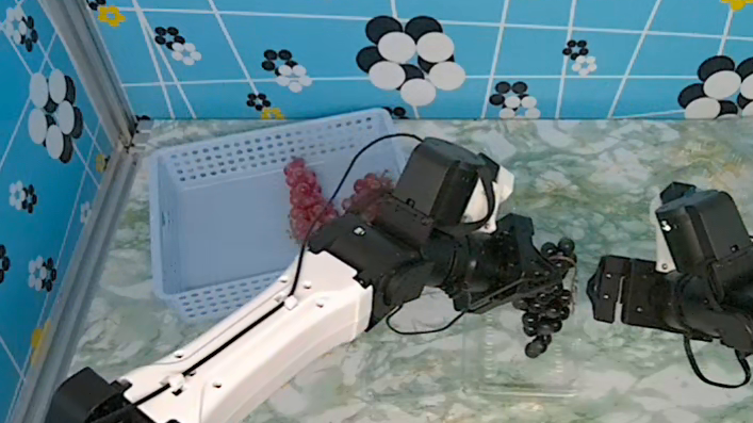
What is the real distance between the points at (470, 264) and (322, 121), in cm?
51.9
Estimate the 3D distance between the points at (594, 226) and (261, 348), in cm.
68.4
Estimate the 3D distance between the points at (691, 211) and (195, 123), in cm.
86.4
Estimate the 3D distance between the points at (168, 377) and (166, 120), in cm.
85.9
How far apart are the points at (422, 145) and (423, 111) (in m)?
0.627
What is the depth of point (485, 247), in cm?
70.8
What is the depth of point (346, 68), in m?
1.193
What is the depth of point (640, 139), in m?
1.218
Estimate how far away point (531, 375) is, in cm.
96.6
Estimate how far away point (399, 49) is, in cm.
116.9
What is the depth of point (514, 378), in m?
0.964
